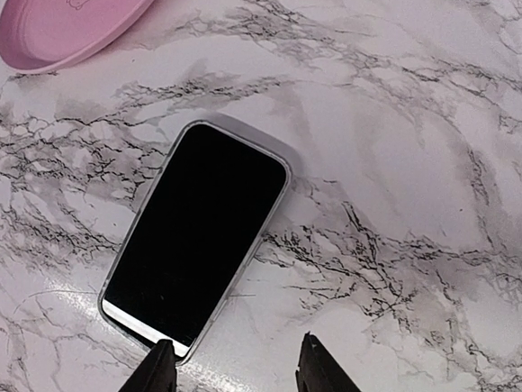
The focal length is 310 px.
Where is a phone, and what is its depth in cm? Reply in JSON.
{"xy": [220, 185], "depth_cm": 18.5}
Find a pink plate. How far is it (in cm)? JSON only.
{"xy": [49, 28], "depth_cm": 23.2}
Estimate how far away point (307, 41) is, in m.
0.198
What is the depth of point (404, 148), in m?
0.181
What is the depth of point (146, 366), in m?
0.075
